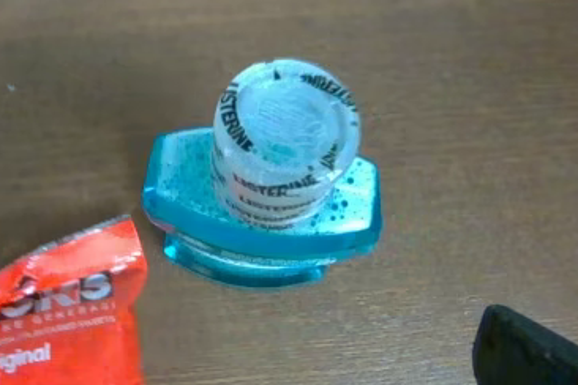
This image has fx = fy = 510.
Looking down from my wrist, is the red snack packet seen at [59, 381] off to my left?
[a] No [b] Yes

b

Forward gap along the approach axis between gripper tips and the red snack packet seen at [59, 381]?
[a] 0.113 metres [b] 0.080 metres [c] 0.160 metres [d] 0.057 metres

b

